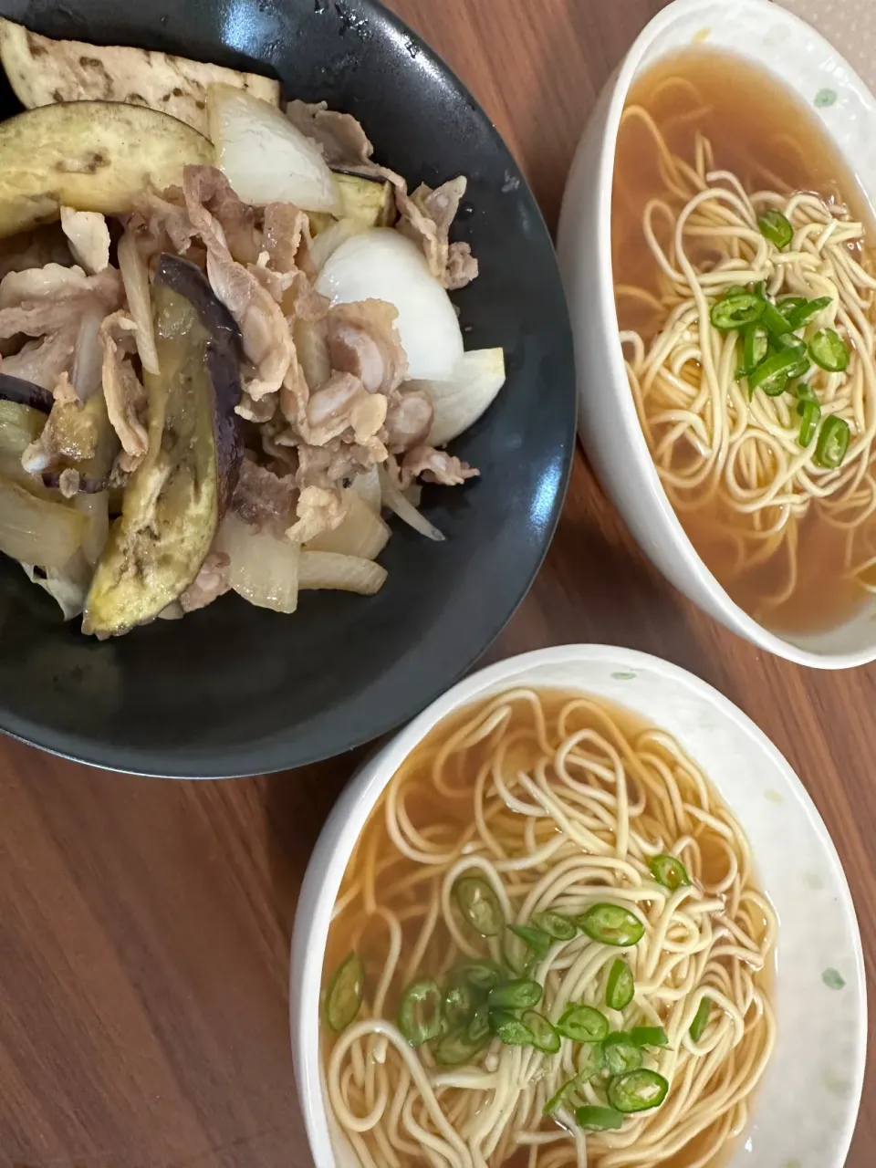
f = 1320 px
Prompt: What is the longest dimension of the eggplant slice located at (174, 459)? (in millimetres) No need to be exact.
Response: 81

